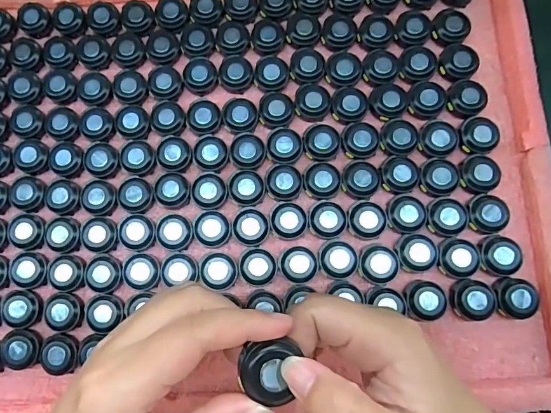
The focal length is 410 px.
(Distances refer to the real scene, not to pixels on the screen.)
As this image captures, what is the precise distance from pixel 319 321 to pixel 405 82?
0.813 ft

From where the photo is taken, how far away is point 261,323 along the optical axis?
171 mm

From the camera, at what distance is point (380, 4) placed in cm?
36.2

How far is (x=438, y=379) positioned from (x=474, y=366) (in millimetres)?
169

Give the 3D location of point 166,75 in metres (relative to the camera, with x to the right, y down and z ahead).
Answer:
(-0.094, -0.112, 0.340)

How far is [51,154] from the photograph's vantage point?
327 mm

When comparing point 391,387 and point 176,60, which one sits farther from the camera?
point 176,60

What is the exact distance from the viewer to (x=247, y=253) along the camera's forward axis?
31.5 centimetres

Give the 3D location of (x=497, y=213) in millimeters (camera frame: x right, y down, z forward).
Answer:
(165, 6, 321)

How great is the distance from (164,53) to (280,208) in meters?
0.169

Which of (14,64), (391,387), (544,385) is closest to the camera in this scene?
(391,387)

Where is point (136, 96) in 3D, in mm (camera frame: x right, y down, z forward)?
(-119, -94, 338)

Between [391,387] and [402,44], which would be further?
[402,44]

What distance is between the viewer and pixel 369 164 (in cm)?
33.4

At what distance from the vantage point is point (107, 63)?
350 millimetres

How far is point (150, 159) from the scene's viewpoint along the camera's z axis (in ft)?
1.075

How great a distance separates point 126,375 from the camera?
148 millimetres

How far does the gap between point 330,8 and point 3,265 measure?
0.350 meters

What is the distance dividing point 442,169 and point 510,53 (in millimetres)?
118

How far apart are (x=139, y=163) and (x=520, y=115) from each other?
30.9 cm

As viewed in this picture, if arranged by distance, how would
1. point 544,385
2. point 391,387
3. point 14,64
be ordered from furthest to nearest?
point 14,64, point 544,385, point 391,387

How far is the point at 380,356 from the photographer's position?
17.3cm

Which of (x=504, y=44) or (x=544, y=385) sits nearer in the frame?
(x=544, y=385)
